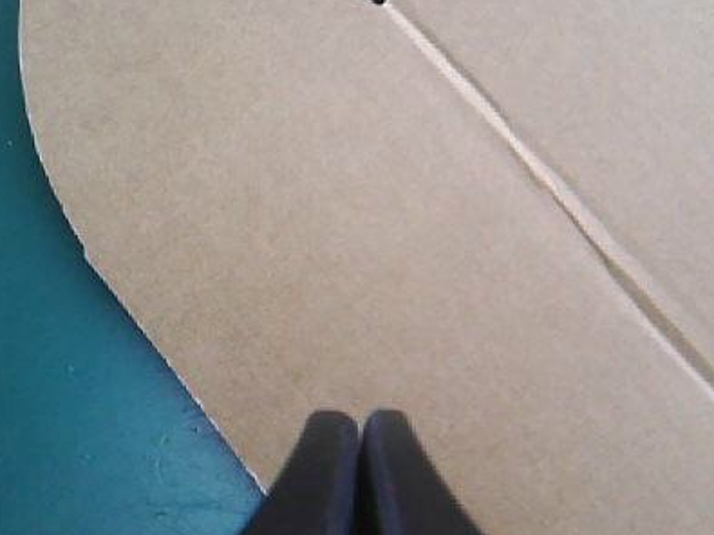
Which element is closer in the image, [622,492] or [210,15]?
[622,492]

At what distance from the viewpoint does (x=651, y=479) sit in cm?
21.7

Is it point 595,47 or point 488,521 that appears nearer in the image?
point 488,521

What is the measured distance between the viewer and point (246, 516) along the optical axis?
21.5 cm

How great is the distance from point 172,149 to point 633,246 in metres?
0.126

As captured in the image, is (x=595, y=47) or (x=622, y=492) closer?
(x=622, y=492)

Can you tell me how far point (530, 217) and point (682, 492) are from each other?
76 mm

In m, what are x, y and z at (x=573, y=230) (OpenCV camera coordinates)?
(0.057, -0.010, 0.236)

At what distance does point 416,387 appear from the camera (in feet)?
0.730

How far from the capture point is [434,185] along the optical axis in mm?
238

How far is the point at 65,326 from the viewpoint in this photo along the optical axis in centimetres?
22.7

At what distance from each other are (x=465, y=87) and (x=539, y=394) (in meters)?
0.085

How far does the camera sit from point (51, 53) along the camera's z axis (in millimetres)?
250

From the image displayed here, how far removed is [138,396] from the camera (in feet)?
0.730

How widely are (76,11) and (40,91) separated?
1.04 inches

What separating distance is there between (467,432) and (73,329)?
102mm

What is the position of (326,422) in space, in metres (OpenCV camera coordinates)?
(-0.004, 0.020, 0.115)

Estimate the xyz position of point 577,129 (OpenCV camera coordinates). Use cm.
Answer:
(6.0, -3.8, 24.2)

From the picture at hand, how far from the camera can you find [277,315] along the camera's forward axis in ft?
0.751

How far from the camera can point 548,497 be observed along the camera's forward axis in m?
0.215

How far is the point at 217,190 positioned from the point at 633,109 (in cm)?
11.6
